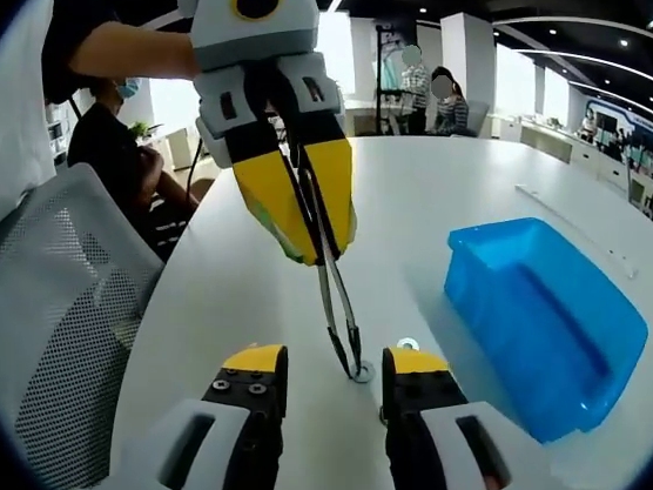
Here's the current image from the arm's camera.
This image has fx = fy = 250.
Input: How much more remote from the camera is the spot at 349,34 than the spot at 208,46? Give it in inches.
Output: 117.9
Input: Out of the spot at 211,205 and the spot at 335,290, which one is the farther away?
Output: spot at 211,205
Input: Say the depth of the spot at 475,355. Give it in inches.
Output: 5.3
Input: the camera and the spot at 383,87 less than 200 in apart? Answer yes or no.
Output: Yes.
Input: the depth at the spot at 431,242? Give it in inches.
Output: 9.6
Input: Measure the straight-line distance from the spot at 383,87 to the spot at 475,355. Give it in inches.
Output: 78.3
